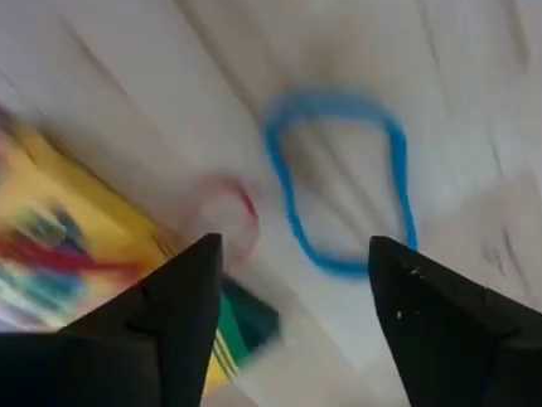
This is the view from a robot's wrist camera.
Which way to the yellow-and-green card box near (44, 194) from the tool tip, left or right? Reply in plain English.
Horizontally, the yellow-and-green card box near (44, 194) is offset from the gripper to the left.
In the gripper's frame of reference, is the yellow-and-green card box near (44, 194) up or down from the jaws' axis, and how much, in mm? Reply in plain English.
Aligning the fingers with the yellow-and-green card box near (44, 194), as seen in the wrist camera, takes a vertical move of 16 mm up.
